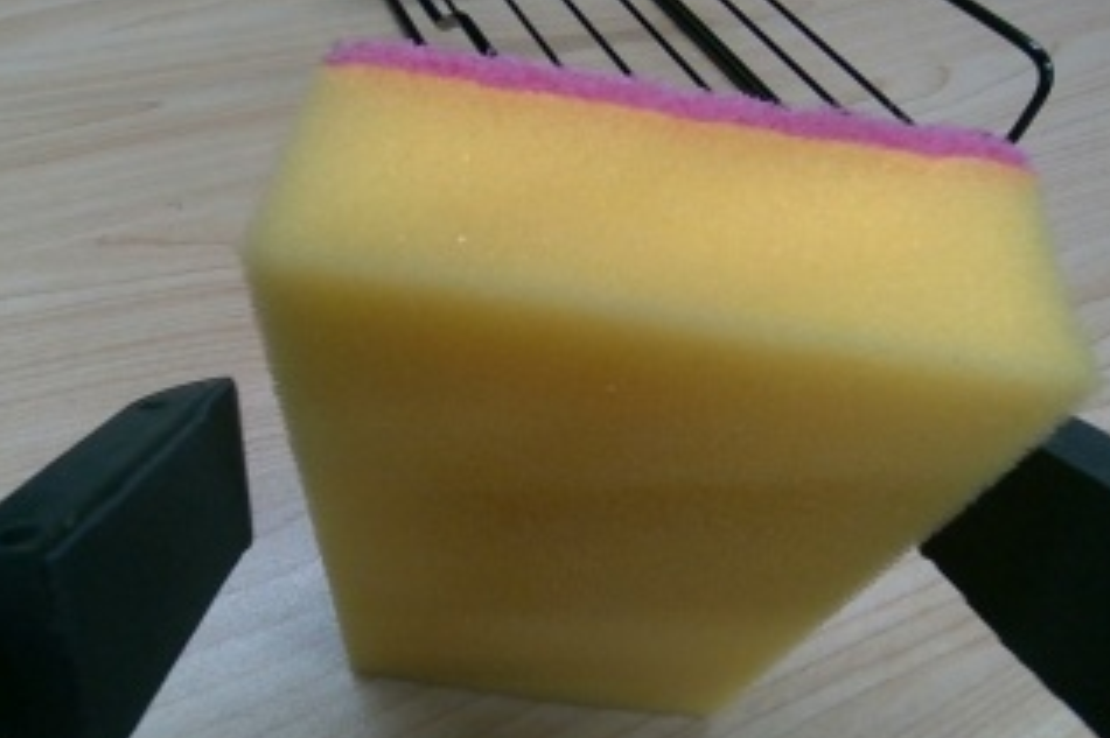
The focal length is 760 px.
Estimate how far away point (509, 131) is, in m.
0.067
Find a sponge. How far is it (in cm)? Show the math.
Location: (674, 344)
Edges: (268, 341), (1023, 453)
Size in the image = sqrt((1023 - 268)^2 + (453 - 341)^2) = 763 px
Actual size: about 6.7 cm
Depth = focal length * actual size / size in the image = 760 * 6.7 / 763 = 6.7 cm
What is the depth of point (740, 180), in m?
0.067
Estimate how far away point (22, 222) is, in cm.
20.4
